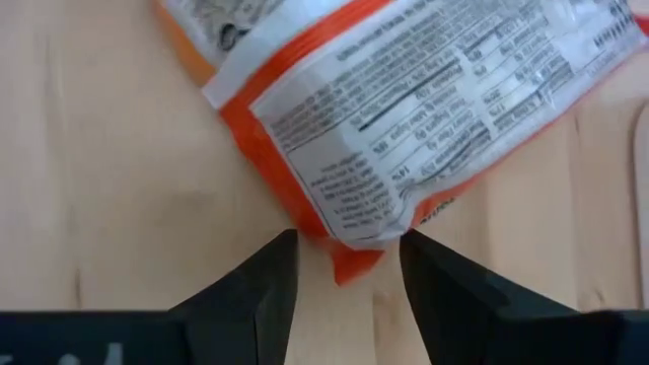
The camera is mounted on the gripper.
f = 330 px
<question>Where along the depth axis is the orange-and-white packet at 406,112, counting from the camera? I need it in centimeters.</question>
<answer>8.1 centimeters.</answer>
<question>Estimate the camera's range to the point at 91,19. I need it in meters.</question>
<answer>0.097 meters.</answer>
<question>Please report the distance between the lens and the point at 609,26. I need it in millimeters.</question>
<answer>100 millimeters.</answer>
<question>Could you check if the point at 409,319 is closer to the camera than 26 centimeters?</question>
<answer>Yes.</answer>
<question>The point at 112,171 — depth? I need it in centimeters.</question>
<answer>9.7 centimeters.</answer>
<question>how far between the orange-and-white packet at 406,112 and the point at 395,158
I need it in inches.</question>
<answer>0.5 inches.</answer>
